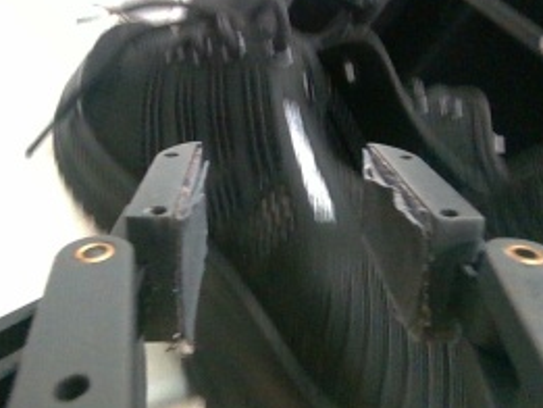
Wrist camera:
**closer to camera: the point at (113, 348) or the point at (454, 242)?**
the point at (113, 348)

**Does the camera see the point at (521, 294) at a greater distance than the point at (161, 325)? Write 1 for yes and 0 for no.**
0

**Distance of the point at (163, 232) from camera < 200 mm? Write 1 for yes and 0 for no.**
1

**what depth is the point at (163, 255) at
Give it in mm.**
84 mm

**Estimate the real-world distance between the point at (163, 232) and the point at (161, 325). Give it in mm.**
20 mm

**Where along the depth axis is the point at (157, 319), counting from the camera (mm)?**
89 mm

